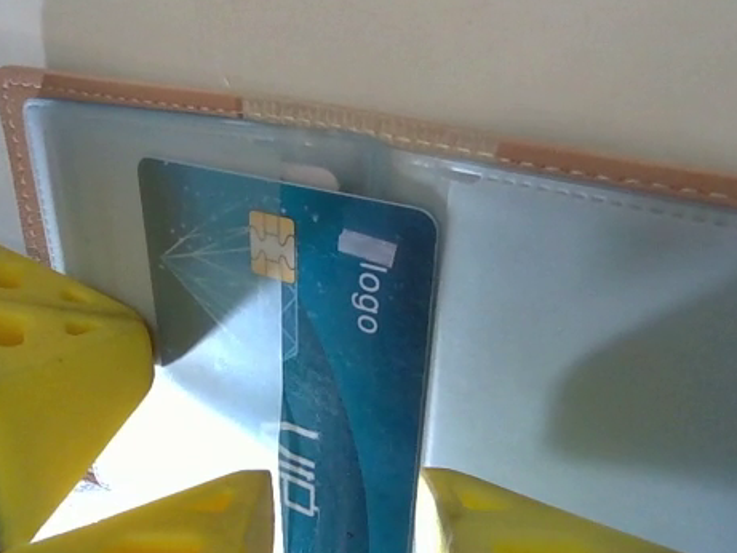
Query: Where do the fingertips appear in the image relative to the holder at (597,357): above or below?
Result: In the image, the fingertips are below the holder at (597,357).
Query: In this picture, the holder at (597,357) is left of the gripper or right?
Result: The holder at (597,357) is positioned to the gripper's right.
